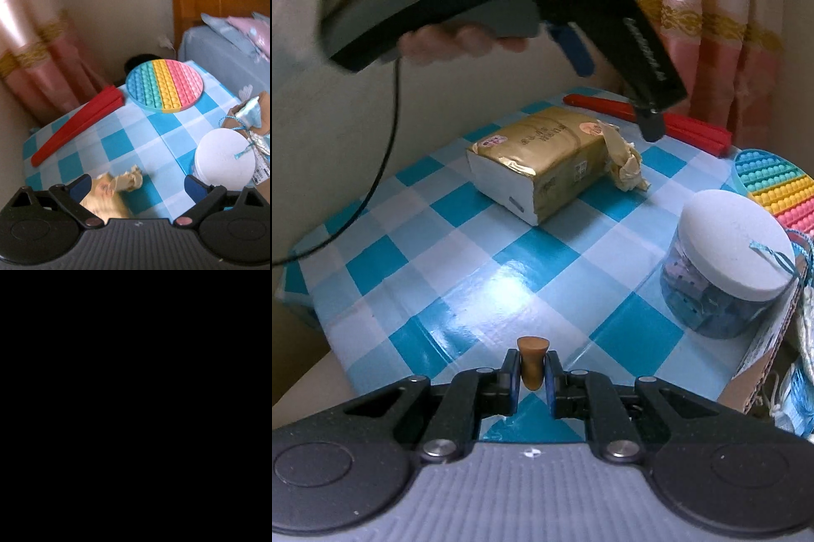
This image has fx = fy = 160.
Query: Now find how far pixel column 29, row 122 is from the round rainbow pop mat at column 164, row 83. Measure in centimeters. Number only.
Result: 45.5
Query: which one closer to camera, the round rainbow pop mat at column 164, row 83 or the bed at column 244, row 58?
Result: round rainbow pop mat
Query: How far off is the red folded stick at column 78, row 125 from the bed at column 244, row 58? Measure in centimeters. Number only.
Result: 83.2
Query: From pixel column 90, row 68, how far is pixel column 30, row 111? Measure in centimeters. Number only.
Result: 32.9
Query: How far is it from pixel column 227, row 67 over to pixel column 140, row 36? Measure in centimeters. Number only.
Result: 63.2
